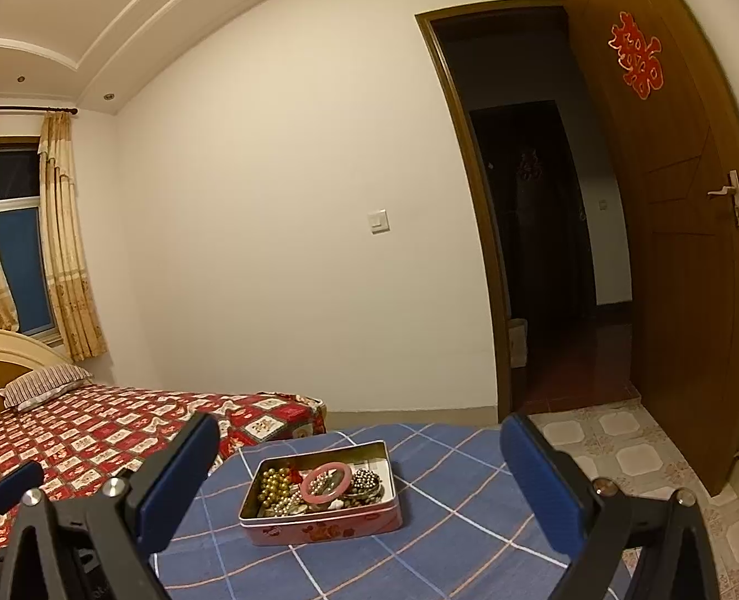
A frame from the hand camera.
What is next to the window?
A patterned yellowish curtain
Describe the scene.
A bedroom with pale walls is seen between the dark jaws of a gripper, with a bed under a red patterned cover on the left and an open brown door on the right. In front is a surface covered in blue checked cloth, holding an open tin of beads and jewelry. A curtained window is at the far left, and the doorway leads to a dark area.
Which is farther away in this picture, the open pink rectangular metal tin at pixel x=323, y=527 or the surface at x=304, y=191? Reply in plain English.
The more distant is the surface at x=304, y=191.
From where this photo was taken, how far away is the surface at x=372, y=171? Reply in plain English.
It's roughly 1.52 m from the lens.
